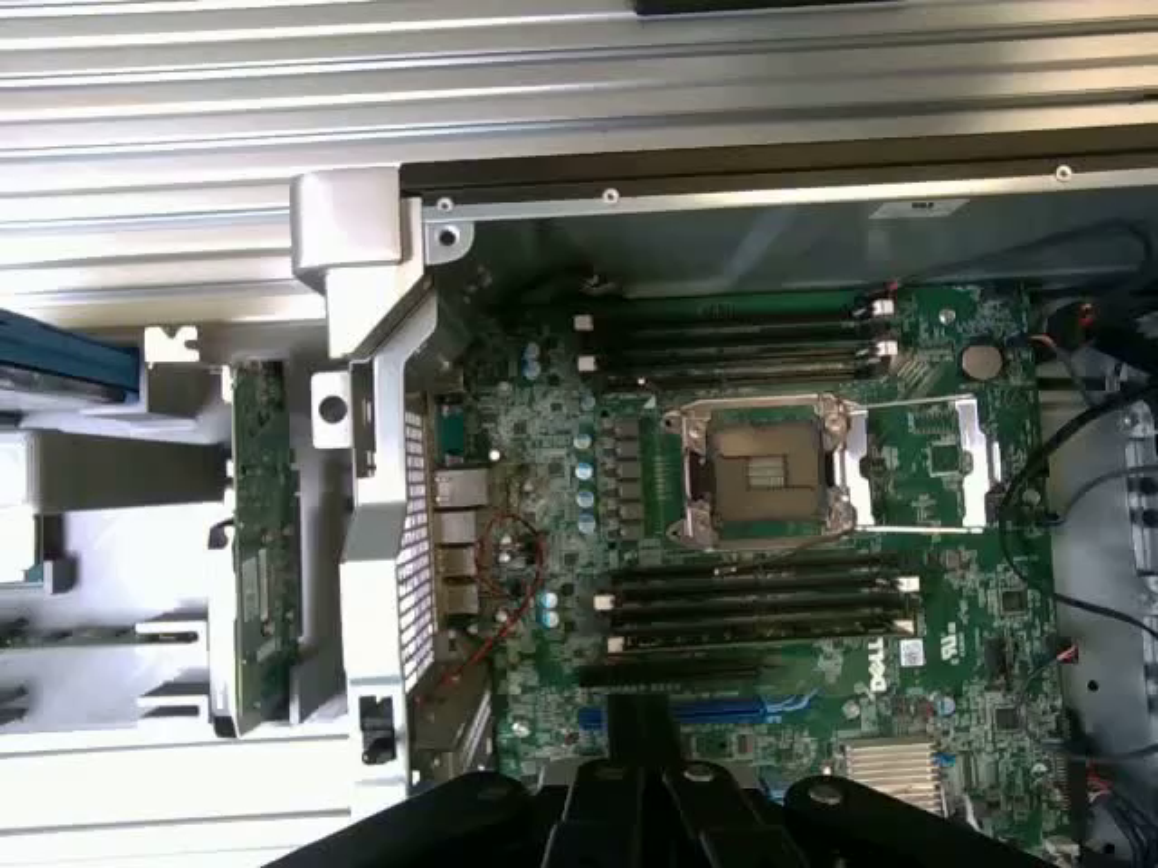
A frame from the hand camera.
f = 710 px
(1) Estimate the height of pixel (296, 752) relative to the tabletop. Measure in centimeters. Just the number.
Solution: 0.0
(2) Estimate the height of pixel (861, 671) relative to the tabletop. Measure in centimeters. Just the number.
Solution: 1.6
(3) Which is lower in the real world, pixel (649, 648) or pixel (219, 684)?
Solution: pixel (649, 648)
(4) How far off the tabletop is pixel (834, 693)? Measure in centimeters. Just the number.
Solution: 1.6
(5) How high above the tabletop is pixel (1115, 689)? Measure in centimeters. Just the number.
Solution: 0.0
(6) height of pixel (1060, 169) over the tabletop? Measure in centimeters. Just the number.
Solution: 16.7
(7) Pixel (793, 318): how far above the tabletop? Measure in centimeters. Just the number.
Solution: 2.0
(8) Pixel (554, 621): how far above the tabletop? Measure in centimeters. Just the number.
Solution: 2.4
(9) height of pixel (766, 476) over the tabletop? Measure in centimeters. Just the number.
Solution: 1.9
